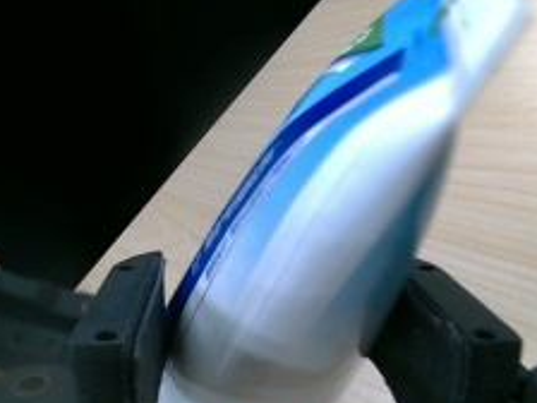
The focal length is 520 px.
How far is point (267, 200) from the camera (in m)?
0.078
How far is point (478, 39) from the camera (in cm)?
7.9
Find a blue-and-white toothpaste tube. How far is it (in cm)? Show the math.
Location: (293, 279)
Edges: (243, 182), (407, 270)
Size in the image = √((407 - 243)² + (270 - 182)²) = 186 px
Real size ≈ 2.9 cm
Distance = focal length × real size / size in the image = 520 × 2.9 / 186 = 8.1 cm
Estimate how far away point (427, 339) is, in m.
0.081
